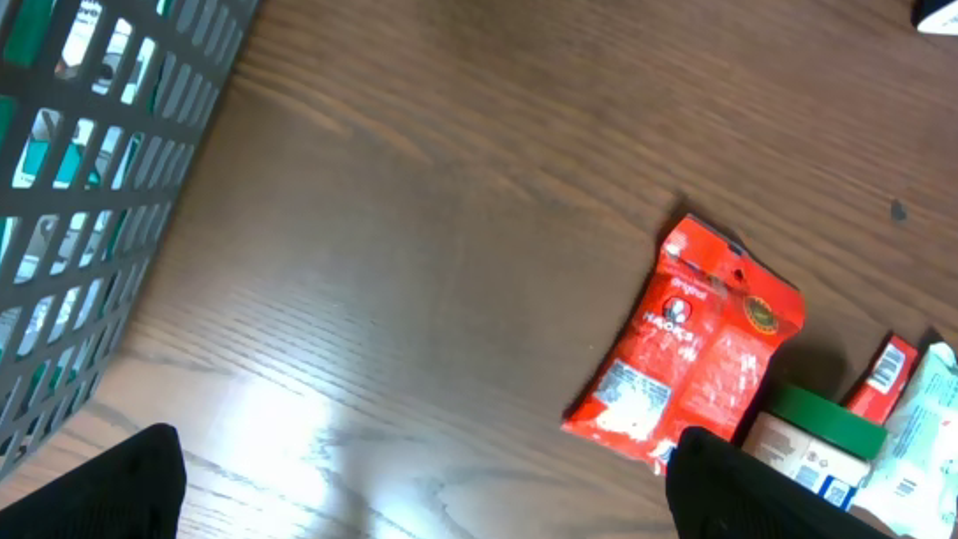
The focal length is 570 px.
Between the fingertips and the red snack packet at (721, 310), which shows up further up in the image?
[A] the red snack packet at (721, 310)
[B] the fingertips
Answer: [A]
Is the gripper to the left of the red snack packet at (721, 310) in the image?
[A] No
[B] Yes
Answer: [B]
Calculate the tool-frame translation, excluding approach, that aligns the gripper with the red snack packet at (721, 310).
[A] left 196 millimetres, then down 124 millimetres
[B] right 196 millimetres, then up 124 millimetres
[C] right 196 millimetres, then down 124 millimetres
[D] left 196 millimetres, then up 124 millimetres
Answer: [C]
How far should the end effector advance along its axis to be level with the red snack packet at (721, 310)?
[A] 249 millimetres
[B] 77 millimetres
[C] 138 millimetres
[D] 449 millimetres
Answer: [A]
